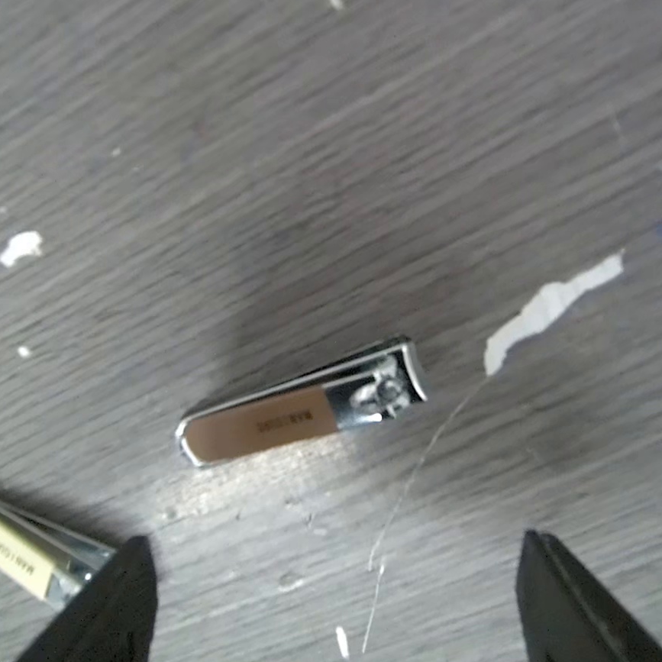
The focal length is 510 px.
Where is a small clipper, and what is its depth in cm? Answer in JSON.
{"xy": [363, 389], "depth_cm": 10.4}
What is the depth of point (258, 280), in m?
0.108
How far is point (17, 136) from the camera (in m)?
0.105
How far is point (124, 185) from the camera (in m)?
0.106
